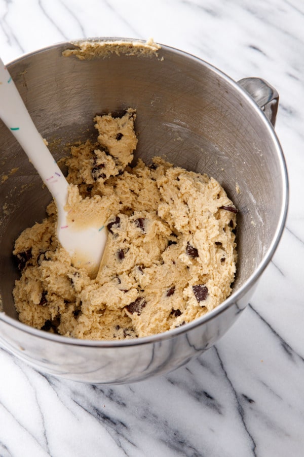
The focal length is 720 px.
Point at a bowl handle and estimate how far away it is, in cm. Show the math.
Location: (262, 96)
Edge pixels: (248, 77), (276, 116)
Apparent span = sqrt((276 - 248)**2 + (116 - 77)**2) = 48 px
Real span ~ 3.5 cm
Distance = focal length * real span / apparent span = 720 * 3.5 / 48 = 52.5 cm
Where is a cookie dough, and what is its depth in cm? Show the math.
Location: (139, 248)
Edge pixels: (27, 323), (214, 179)
Apparent span = sqrt((214 - 27)**2 + (323 - 179)**2) = 236 px
Real span ~ 18.7 cm
Distance = focal length * real span / apparent span = 720 * 18.7 / 236 = 57.1 cm
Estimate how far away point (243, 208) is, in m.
0.561
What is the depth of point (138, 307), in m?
0.553
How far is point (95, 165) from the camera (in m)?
0.595
